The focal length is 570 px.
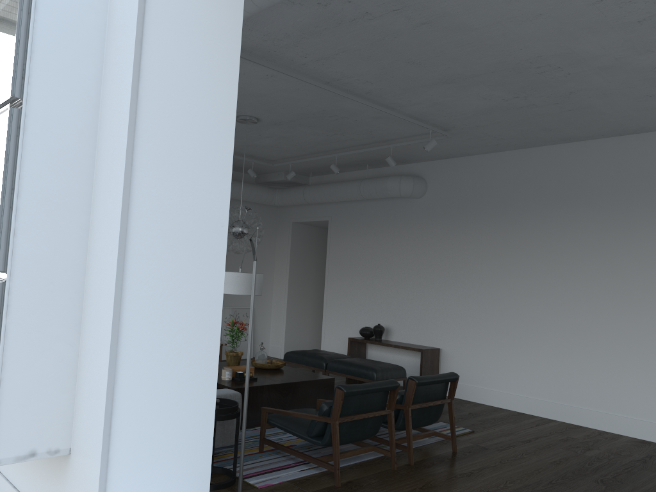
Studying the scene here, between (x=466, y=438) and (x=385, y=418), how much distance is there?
114 centimetres

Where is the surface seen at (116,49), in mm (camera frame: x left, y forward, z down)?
(990, 2664, -924)

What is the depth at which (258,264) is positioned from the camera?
1018 centimetres

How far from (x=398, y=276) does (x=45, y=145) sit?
6291 mm

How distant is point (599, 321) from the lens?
6.27 m

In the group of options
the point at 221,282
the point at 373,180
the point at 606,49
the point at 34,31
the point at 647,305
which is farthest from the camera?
the point at 373,180

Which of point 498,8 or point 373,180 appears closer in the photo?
point 498,8

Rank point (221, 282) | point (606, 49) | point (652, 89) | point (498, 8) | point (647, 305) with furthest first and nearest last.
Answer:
1. point (647, 305)
2. point (652, 89)
3. point (606, 49)
4. point (498, 8)
5. point (221, 282)

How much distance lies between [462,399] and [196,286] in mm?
6287

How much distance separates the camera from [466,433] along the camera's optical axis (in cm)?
566

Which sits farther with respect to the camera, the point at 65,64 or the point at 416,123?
the point at 416,123

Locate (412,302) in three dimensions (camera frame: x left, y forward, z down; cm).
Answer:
(-121, 812, 80)

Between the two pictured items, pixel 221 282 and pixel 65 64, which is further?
pixel 65 64

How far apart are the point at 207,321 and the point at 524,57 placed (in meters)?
3.56

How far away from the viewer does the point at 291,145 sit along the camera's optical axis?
25.2 feet

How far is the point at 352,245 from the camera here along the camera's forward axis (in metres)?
9.08

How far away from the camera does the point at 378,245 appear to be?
867cm

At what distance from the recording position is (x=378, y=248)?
867 cm

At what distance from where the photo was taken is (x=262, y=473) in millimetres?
4155

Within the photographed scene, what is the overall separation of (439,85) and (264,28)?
1733mm

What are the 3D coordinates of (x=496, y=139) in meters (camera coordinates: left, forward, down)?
(-1.99, 6.72, -1.26)

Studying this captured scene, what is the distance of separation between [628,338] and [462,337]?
205 cm

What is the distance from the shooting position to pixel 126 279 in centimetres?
163
